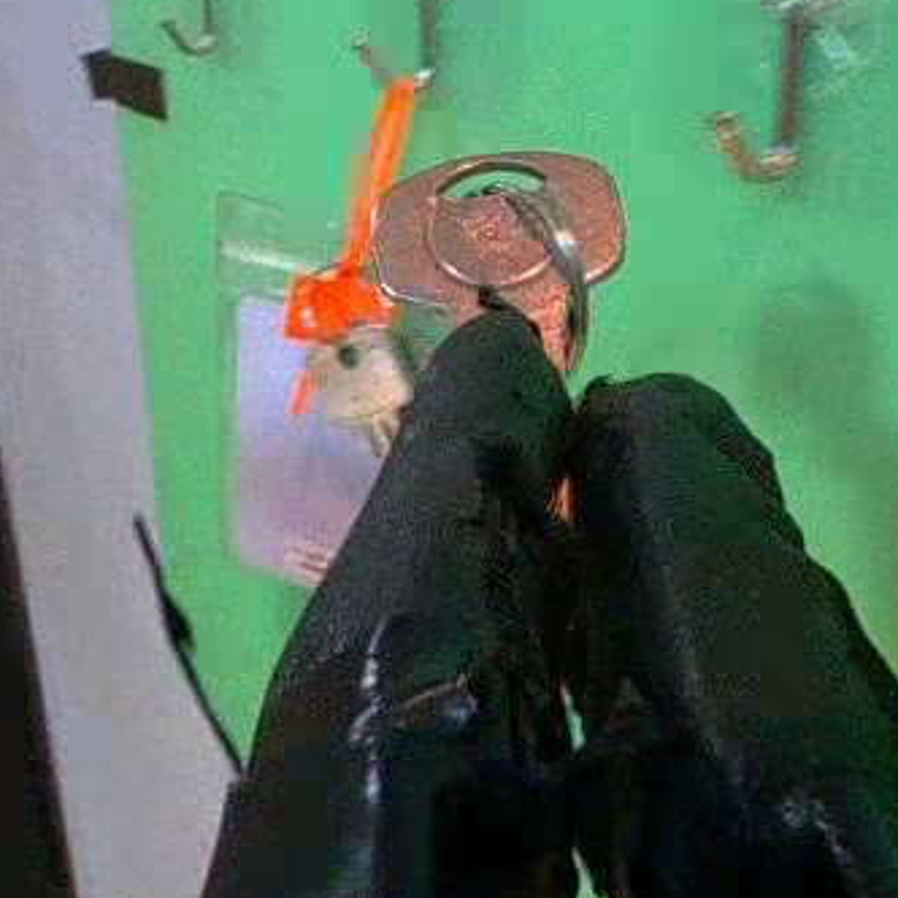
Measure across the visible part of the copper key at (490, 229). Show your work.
Actual size ≈ 2.6 cm
Endpoints: (394, 190), (607, 276)
Size in pixels = √((607 − 394)² + (276 − 190)²) = 230 px
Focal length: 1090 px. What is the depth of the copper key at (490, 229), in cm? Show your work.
Distance from the camera = focal length × actual size ÷ size in pixels = 1090 × 2.6 ÷ 230 = 12.3 cm
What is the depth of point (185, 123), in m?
0.326
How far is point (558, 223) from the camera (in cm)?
11.8
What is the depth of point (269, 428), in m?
0.265
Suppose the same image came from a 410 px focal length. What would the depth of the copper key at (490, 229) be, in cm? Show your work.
Distance from the camera = focal length × actual size ÷ size in pixels = 410 × 2.6 ÷ 230 = 4.6 cm
